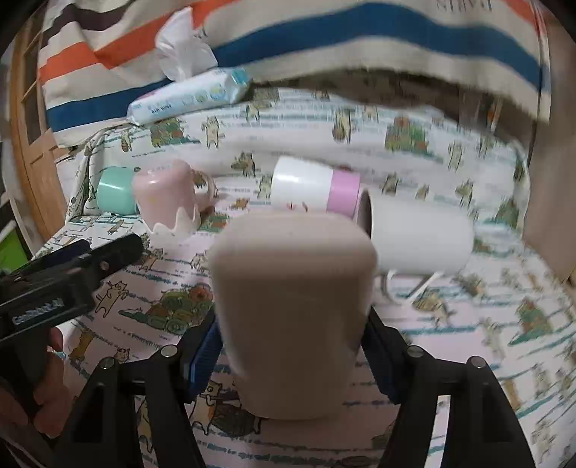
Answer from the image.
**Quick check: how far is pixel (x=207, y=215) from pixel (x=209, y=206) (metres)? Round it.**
0.03 metres

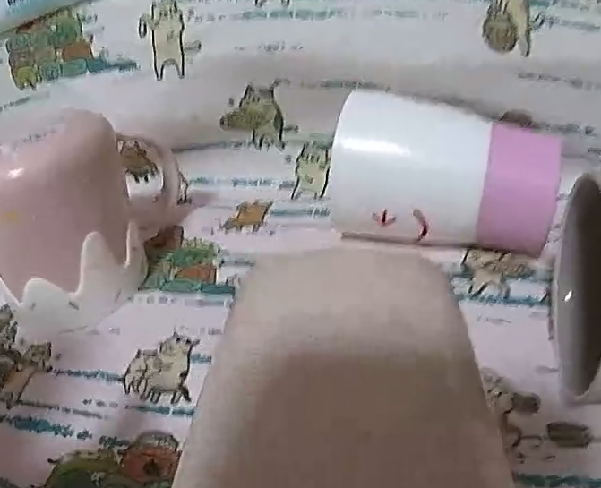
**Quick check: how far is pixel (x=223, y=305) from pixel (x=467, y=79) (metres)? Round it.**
0.18 metres

